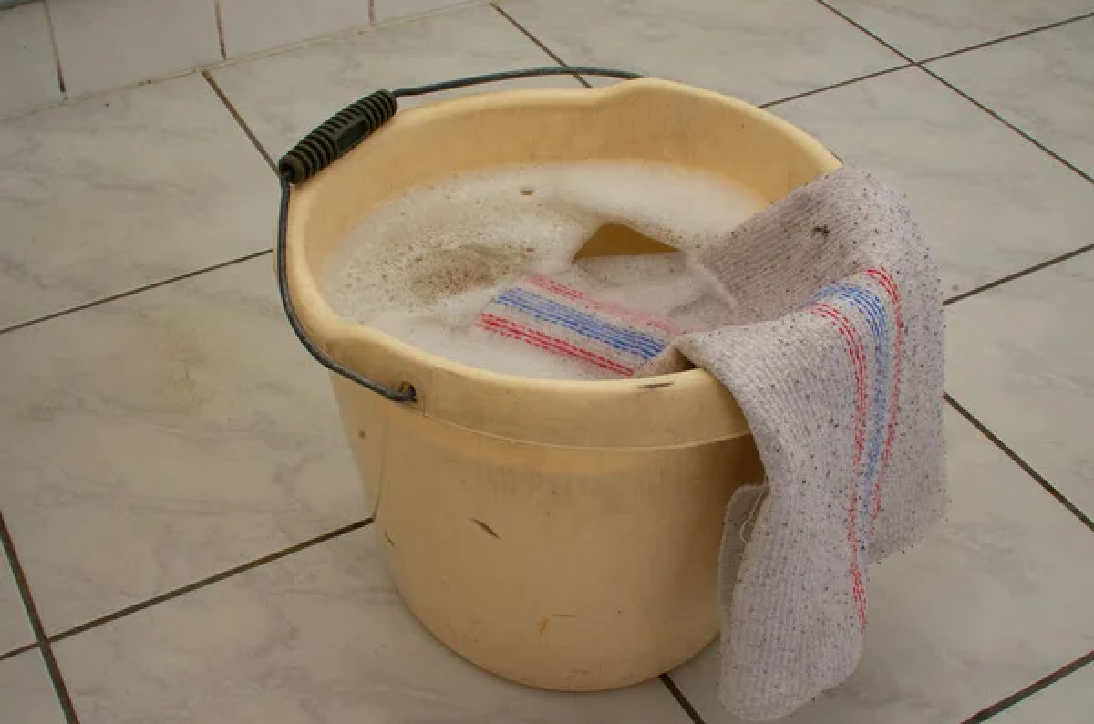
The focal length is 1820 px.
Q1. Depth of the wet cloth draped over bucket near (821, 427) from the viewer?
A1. It's 85.4 cm away.

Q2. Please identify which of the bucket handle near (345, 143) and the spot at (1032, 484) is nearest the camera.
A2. Closer: the bucket handle near (345, 143)

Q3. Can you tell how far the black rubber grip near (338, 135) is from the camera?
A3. Around 98.5 cm.

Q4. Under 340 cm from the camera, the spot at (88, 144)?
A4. Yes

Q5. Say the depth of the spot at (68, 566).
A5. Approximately 109.5 cm.

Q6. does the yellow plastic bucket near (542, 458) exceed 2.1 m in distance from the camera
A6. No

